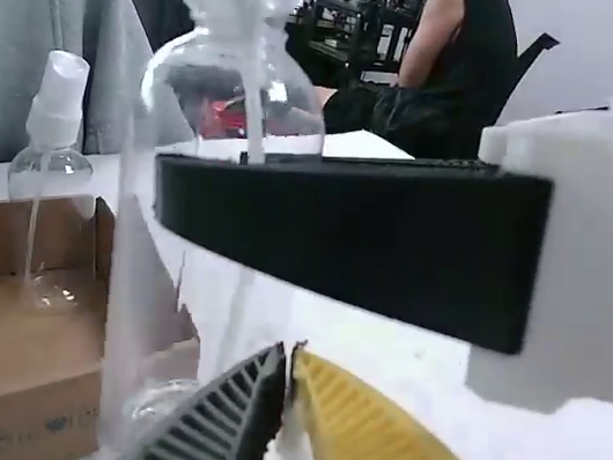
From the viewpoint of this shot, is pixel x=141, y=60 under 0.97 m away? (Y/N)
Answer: Y
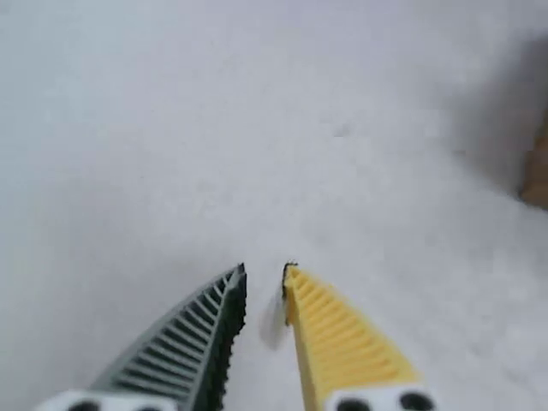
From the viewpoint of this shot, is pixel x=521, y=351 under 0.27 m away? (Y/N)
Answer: Y
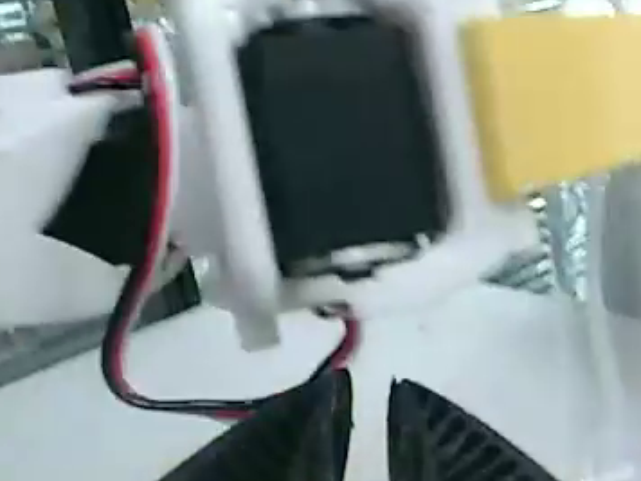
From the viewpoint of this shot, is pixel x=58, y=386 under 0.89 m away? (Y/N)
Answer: Y
